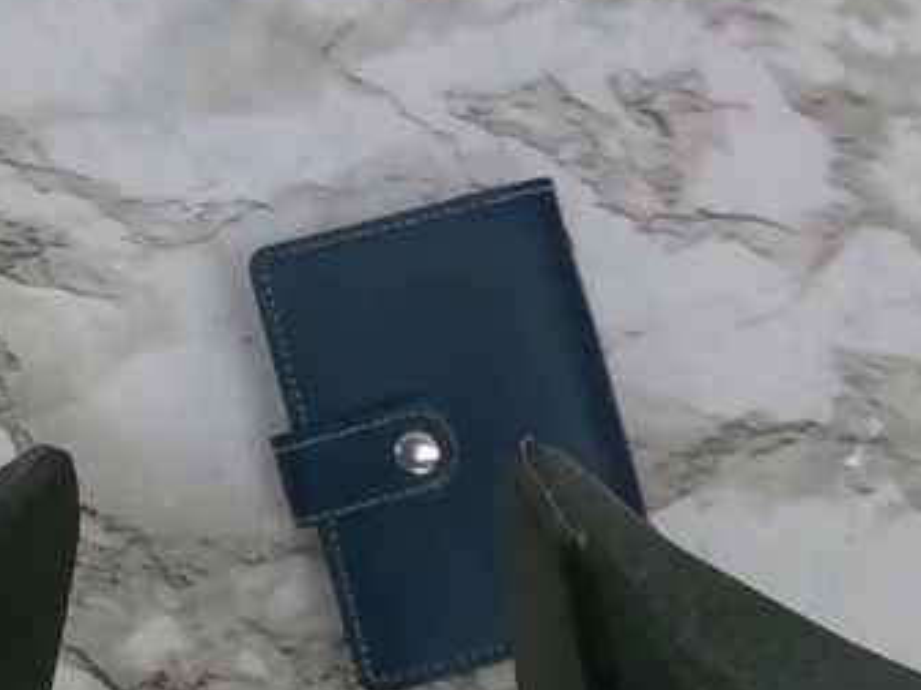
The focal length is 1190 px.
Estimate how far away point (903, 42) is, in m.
0.30
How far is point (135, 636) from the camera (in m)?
0.28
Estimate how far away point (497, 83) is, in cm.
29.0
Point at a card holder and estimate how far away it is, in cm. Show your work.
Location: (423, 310)
Opposite edges: (386, 217), (506, 656)
Span in the image = sqrt((506 - 386)^2 + (656 - 217)^2) = 455 px
Actual span ≈ 10.5 cm
Depth = focal length * actual span / span in the image = 1190 * 10.5 / 455 = 27.5 cm
